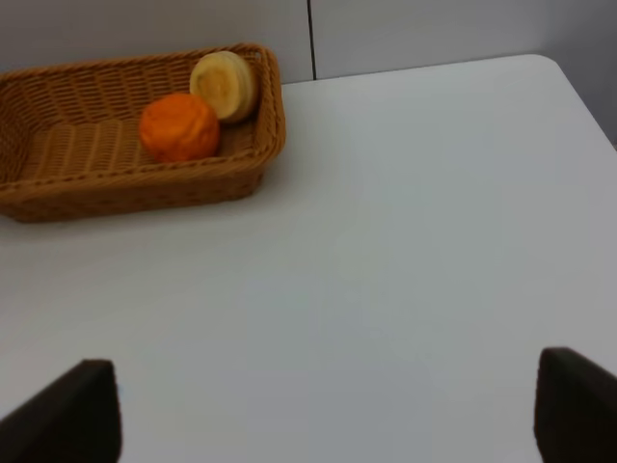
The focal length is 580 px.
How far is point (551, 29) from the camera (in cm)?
66.4
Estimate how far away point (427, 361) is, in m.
0.41
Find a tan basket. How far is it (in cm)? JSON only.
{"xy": [73, 159], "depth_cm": 59.2}
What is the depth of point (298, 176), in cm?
56.8
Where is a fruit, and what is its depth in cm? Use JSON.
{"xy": [178, 124], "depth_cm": 52.9}
